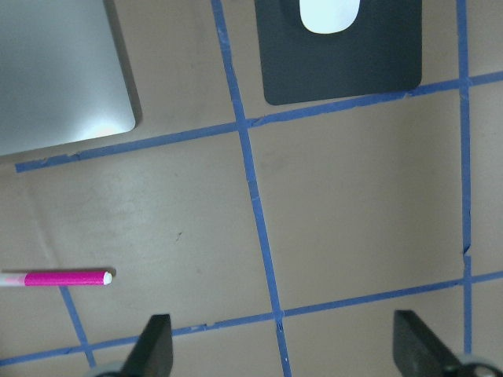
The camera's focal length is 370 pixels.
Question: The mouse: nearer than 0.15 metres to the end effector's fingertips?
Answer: No.

